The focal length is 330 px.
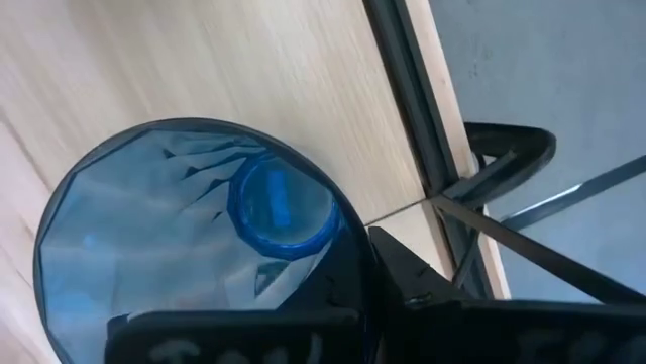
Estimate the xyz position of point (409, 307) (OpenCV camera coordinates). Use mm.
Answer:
(16, 23, 60)

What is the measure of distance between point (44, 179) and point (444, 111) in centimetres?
26.7

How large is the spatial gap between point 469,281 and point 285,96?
210 mm

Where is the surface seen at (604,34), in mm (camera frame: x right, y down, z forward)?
(942, -501, 1093)

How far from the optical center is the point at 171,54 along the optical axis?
0.194 metres

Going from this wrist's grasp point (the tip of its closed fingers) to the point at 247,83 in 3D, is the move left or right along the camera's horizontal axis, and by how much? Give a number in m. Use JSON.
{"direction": "left", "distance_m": 0.058}

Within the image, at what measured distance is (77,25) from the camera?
7.37 inches

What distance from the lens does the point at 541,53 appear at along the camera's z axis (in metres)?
1.076

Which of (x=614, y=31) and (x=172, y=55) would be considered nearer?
(x=172, y=55)

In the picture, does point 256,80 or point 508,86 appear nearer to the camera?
point 256,80

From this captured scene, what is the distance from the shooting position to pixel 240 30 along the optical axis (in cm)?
19.5

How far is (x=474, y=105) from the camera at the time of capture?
1070 mm

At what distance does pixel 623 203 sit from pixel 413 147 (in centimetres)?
149.9

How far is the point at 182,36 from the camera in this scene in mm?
192

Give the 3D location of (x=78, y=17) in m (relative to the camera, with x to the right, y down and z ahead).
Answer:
(-0.141, -0.095, 0.187)

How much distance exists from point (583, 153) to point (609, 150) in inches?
4.10

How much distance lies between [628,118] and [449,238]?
4.529ft

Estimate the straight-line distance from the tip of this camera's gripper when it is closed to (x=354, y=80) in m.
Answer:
0.128

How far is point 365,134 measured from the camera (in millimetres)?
215

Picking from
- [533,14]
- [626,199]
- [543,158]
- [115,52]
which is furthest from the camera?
[626,199]

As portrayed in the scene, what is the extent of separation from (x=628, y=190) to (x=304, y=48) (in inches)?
61.90

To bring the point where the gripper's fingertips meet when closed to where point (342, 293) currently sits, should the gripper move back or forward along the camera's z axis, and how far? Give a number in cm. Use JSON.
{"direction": "back", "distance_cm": 4.5}

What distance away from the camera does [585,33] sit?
3.553 feet

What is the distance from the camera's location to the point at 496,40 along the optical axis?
1050 mm

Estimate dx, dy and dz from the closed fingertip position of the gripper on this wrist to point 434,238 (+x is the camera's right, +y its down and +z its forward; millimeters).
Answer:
(76, 24, 148)

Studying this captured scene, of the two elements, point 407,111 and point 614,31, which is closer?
point 407,111

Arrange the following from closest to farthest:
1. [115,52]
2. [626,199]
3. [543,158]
1. [115,52]
2. [543,158]
3. [626,199]
